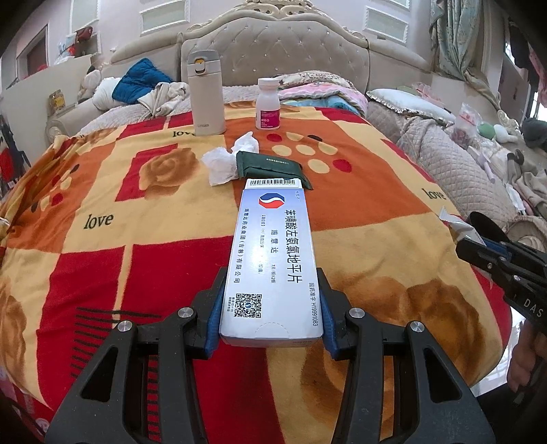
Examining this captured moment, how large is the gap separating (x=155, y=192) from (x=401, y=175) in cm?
37.7

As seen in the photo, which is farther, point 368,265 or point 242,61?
point 242,61

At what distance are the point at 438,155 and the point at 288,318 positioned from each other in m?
1.144

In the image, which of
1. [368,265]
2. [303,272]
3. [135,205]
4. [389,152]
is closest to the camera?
[303,272]

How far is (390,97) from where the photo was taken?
3.830 ft

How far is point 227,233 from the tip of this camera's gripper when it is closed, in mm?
93

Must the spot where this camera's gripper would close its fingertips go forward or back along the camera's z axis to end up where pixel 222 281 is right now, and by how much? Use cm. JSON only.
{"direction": "back", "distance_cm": 2.9}

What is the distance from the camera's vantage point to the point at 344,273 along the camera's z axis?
0.179m

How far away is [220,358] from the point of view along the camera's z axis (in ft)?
0.403

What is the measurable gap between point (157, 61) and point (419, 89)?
2.122m

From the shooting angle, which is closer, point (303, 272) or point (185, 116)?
point (303, 272)

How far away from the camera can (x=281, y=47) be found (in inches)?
43.23

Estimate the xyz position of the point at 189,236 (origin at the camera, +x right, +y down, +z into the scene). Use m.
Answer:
(-0.083, 0.014, 0.205)

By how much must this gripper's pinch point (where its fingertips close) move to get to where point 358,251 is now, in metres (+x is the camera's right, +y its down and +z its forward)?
(0.087, -0.006, 0.064)

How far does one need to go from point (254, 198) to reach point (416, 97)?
1.781 meters

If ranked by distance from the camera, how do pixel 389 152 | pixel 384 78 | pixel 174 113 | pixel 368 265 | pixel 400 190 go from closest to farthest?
pixel 368 265 → pixel 400 190 → pixel 389 152 → pixel 174 113 → pixel 384 78

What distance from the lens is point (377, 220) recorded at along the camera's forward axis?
0.733ft

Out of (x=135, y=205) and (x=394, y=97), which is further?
(x=394, y=97)

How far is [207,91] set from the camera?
312 mm

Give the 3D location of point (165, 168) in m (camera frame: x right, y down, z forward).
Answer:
(-0.163, -0.085, 0.293)

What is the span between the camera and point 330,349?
7.1 cm

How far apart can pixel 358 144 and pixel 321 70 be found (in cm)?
131.6

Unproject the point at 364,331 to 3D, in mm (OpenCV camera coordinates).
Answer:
(35, 41, 66)

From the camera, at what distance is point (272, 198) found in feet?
0.488

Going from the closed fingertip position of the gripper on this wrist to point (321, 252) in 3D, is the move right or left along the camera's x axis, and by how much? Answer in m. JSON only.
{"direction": "right", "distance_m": 0.049}

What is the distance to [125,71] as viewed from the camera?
1.105 m

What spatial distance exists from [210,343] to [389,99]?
1714 millimetres
